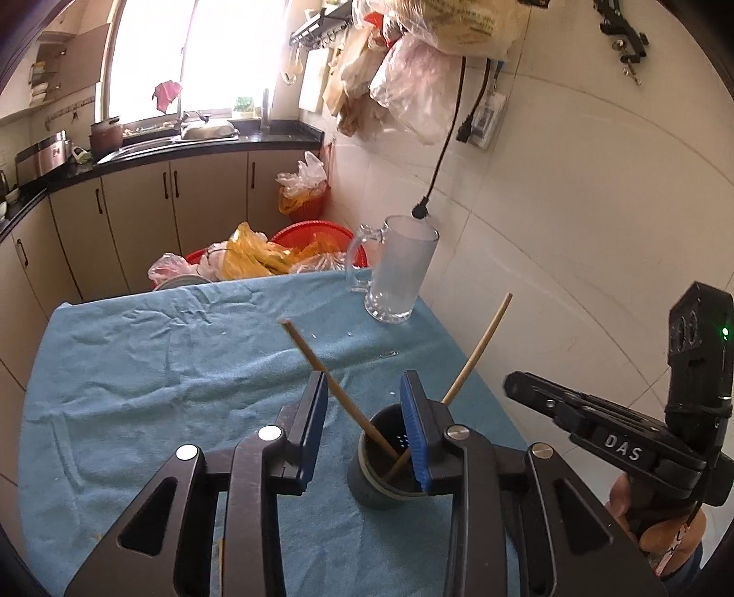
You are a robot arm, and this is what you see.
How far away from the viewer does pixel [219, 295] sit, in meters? 0.407 meters.
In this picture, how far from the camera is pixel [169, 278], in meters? 0.647 meters.
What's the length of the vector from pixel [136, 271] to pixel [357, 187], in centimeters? 120.9 centimeters.
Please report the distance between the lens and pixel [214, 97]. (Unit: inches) 45.9 inches.
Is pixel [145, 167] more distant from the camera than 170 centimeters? No.
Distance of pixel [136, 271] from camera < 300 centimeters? Yes.
